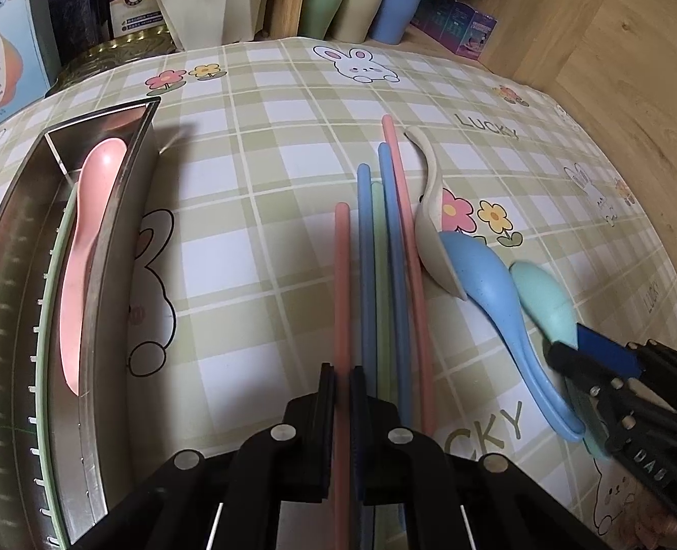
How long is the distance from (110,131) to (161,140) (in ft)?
0.138

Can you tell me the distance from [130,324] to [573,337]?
0.239 m

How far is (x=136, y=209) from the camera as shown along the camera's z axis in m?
0.134

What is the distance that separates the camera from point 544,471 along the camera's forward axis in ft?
0.393

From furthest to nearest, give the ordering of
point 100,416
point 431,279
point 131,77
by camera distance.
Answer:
1. point 131,77
2. point 431,279
3. point 100,416

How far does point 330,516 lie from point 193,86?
317mm

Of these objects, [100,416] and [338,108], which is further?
[338,108]

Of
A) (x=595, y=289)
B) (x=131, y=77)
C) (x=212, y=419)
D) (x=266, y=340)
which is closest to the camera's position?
(x=212, y=419)

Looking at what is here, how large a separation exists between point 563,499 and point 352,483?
0.450ft

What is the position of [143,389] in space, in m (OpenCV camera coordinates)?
(-0.084, 0.048, 0.108)

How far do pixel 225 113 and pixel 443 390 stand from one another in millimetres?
232

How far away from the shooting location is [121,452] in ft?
0.271

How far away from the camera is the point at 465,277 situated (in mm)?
149

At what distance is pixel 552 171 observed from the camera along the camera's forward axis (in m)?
0.271

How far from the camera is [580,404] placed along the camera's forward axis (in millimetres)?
137

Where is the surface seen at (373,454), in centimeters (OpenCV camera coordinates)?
(0.9, 4.6, 7.1)

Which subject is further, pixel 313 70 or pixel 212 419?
pixel 313 70

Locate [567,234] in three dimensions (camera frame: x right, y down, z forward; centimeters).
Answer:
(20.1, -3.9, 22.0)

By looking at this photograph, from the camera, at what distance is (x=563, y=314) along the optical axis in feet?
0.487

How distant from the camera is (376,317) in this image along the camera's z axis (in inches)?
5.74

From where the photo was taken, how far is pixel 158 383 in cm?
11.1

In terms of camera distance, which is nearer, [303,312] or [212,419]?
[212,419]

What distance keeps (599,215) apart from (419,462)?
14.21 inches
